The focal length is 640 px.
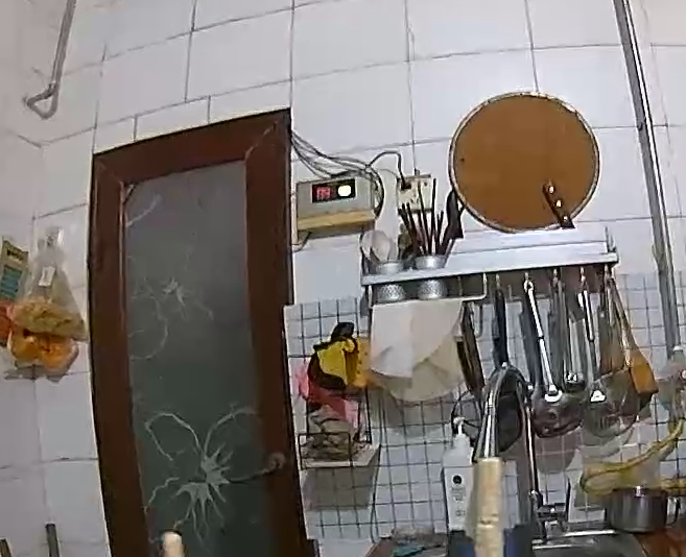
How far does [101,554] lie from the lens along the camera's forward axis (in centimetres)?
170.1

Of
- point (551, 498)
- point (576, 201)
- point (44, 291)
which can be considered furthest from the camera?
point (44, 291)

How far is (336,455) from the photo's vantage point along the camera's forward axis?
1.37 m

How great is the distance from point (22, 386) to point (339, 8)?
1435mm

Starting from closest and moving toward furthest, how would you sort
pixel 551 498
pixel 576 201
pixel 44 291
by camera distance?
pixel 551 498
pixel 576 201
pixel 44 291

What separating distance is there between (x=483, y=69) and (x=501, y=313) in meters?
0.67

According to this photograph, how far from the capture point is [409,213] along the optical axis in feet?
5.11

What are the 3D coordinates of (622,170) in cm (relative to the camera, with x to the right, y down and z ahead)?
(68.3, -28.9, 148.8)

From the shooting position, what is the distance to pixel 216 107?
1803mm

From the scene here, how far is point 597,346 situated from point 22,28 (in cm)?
201.8

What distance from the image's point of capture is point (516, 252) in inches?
57.18

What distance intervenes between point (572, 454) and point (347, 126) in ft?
3.32

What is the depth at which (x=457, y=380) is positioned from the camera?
139.4 cm

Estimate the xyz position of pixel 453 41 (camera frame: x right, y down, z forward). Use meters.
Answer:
(0.272, -0.654, 1.657)

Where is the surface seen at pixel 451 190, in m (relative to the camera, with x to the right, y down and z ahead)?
(0.263, -0.221, 1.572)

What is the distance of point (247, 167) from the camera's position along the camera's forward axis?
68.54 inches

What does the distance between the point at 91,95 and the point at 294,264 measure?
0.96 m

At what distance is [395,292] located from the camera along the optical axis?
4.869 ft

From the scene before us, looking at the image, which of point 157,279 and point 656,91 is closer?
point 656,91

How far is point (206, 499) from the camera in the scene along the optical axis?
165.2 centimetres

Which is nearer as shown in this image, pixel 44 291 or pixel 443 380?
pixel 443 380

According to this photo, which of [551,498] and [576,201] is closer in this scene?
[551,498]

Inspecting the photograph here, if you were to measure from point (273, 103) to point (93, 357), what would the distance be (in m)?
0.88
